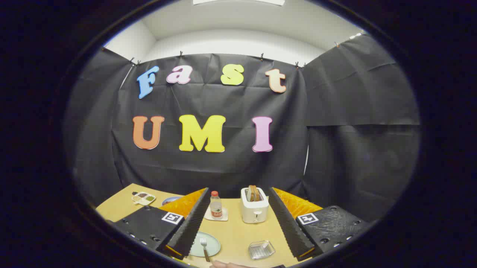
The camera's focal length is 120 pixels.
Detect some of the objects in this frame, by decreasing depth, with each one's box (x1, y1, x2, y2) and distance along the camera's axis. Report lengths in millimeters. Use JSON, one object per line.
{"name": "orange letter", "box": [265, 69, 286, 93], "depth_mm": 947}
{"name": "yellow letter", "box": [221, 64, 244, 85], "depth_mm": 897}
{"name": "yellow letter", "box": [179, 115, 226, 153], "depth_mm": 852}
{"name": "bread slice", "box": [247, 185, 255, 202], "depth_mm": 513}
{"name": "clear bottle", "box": [210, 191, 222, 219], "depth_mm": 462}
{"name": "white toaster", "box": [241, 188, 269, 223], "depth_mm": 435}

